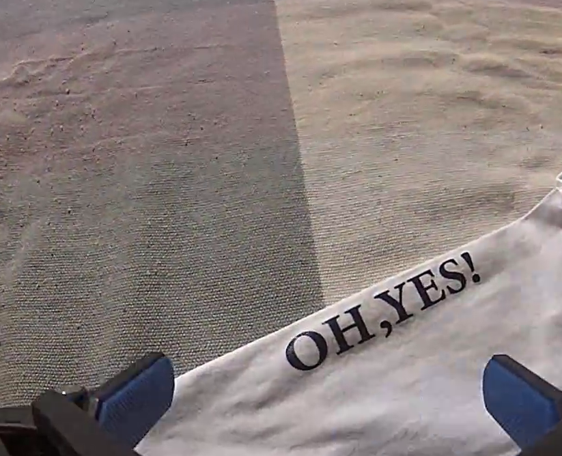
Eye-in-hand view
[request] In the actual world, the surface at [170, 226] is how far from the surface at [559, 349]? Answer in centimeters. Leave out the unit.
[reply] 18.6
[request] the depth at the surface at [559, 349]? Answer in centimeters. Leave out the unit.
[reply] 19.8
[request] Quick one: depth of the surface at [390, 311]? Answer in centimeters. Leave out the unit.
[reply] 21.1
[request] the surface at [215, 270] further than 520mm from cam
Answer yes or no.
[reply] no
